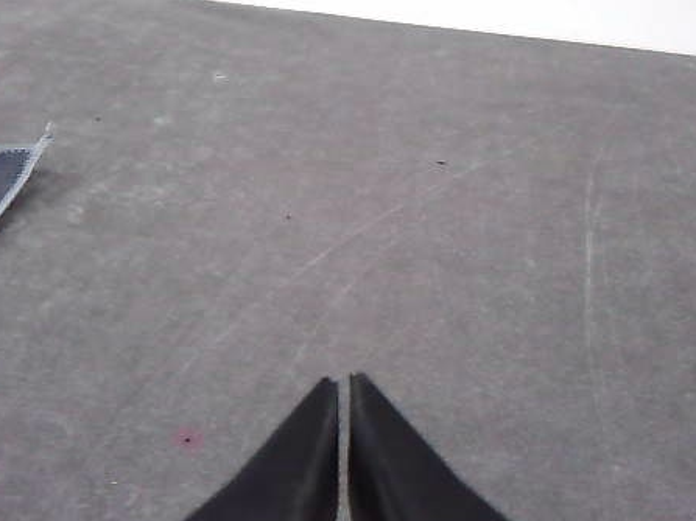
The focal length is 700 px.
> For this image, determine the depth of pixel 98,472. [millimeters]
Approximately 242 millimeters.
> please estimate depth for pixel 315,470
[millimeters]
Pixel 315,470 sits about 91 millimeters away.
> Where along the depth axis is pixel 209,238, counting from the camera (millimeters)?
Close to 359 millimeters.
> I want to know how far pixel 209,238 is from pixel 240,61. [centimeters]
About 25.5 centimeters.
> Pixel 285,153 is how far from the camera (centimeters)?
It's 44.1 centimeters away.
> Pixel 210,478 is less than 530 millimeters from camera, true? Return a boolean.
True
